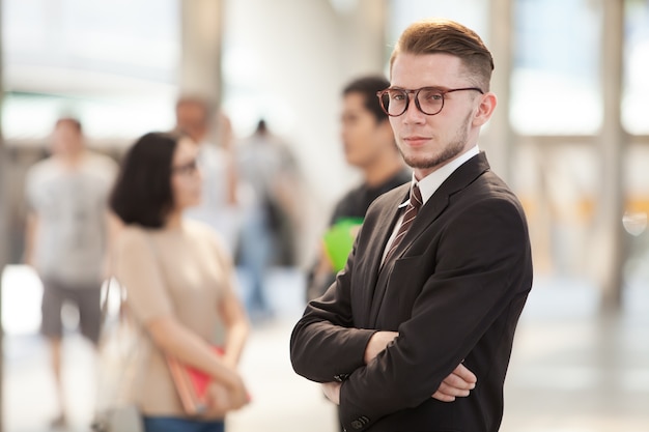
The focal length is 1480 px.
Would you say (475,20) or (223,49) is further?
(475,20)

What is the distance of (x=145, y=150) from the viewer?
197 inches

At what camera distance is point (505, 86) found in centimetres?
1517

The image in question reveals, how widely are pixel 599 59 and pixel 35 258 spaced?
11235mm

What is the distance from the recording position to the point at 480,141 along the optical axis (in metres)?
20.0

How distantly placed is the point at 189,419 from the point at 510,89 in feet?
36.1

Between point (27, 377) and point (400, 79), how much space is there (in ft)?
26.1

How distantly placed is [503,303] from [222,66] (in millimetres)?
8795

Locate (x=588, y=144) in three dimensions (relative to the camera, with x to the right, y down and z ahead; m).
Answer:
(4.23, -1.15, 23.79)

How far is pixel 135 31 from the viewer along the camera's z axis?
115ft

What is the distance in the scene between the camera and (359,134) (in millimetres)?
5322

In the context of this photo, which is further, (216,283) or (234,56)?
(234,56)

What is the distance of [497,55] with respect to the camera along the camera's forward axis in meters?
15.2

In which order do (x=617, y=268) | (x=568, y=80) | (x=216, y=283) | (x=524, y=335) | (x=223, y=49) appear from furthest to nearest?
1. (x=568, y=80)
2. (x=617, y=268)
3. (x=524, y=335)
4. (x=223, y=49)
5. (x=216, y=283)

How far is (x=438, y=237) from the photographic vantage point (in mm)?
2898

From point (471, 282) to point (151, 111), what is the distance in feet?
89.0

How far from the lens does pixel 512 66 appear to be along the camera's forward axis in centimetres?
1523

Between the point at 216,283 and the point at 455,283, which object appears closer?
the point at 455,283

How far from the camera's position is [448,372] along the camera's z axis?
111 inches

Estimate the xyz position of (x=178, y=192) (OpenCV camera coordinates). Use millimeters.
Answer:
(-490, -80, 4995)

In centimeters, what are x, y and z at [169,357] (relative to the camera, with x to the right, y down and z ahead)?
(-50, 46, 477)

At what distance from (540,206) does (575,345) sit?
9.75m

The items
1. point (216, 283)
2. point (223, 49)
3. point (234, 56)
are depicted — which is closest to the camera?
point (216, 283)
